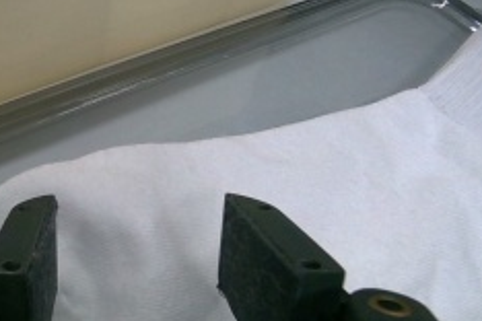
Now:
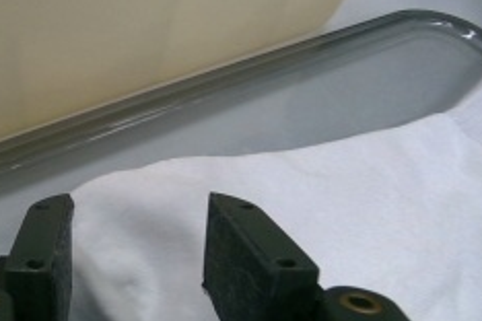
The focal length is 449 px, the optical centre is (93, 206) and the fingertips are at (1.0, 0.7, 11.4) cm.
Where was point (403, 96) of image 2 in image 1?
[374, 72]
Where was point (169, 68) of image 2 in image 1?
[115, 47]
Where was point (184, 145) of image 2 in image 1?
[132, 131]
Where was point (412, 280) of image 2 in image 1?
[383, 277]
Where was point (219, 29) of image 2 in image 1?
[169, 0]
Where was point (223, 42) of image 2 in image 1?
[175, 15]
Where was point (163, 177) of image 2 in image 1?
[100, 169]
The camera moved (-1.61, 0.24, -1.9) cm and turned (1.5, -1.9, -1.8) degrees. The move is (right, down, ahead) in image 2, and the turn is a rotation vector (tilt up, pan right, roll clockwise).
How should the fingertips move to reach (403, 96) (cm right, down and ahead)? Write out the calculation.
In image 1: (374, 72)
Lens distortion: small
Without the rotation = (374, 72) rotated by (-1.5, 1.9, 1.8) degrees = (397, 91)
Disparity in x = 397 − 403 = -6 px, too small to triangulate
Depth by eye ≈ 19.3 cm
Right of the camera ≈ 13.5 cm
Down from the camera ≈ -4.8 cm
Offset = (right, down, depth) − fingertips = (13.5, -4.8, 19.3) − (1.0, 0.7, 11.4) = (12.5, -5.5, 7.9) cm
Is that point where the fingertips would close? no
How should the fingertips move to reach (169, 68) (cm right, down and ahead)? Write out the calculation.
In image 1: (115, 47)
Lens distortion: small
Without the rotation = (115, 47) rotated by (-1.5, 1.9, 1.8) degrees = (134, 61)
Disparity in x = 134 − 169 = -35 px
Pixels from centre = 134 − 93 = 41 px
Depth = (focal length × move right − pixels from centre × move ahead) ÷ disparity = (449 × (-1.61) − 41 × (-1.9)) ÷ (-35) = (-722.89 − (-77.9)) ÷ (-35) = -644.99 ÷ (-35) = 18.4 cm
Right of the camera = (x − centre x) × depth ÷ focal length = (169 − 93) × 18.4 ÷ 449 = 3.1 cm
Down from the camera = (y − centre y) × depth ÷ focal length = (68 − 206) × 18.4 ÷ 449 = -5.7 cm
Offset = (right, down, depth) − fingertips = (3.1, -5.7, 18.4) − (1.0, 0.7, 11.4) = (2.1, -6.4, 7.0) cm
Is that point where the fingertips would close? no
